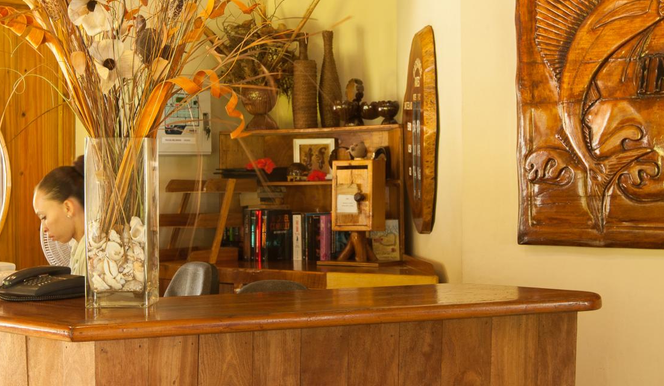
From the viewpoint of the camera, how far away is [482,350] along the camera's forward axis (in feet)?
8.88

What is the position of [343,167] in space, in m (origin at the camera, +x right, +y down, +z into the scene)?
(0.05, -0.12, 5.23)

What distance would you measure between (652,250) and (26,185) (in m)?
3.17

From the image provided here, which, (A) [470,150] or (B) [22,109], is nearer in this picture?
(A) [470,150]

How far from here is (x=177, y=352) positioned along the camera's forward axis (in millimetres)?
2360

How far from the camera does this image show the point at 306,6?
20.3 feet

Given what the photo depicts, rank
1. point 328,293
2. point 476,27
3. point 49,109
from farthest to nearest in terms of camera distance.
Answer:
1. point 49,109
2. point 476,27
3. point 328,293

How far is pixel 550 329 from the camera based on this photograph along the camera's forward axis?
9.18ft

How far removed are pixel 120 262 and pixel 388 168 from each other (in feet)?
10.0

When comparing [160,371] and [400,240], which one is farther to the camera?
[400,240]

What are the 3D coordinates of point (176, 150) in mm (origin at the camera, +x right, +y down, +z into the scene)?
(-857, -233, 6009)

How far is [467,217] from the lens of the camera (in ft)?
14.5

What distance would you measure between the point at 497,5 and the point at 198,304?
213 cm

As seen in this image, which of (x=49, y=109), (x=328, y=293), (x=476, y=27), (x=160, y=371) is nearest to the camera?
(x=160, y=371)

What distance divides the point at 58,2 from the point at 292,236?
321 centimetres

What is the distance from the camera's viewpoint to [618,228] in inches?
158

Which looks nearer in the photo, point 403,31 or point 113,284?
point 113,284

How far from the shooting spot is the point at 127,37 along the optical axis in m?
2.62

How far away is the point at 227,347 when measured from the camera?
94.9 inches

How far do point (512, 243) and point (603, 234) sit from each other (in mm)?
391

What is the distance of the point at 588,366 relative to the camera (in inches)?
164

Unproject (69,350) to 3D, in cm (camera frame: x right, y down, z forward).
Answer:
(-56, 33, 233)

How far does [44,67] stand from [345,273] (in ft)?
6.46
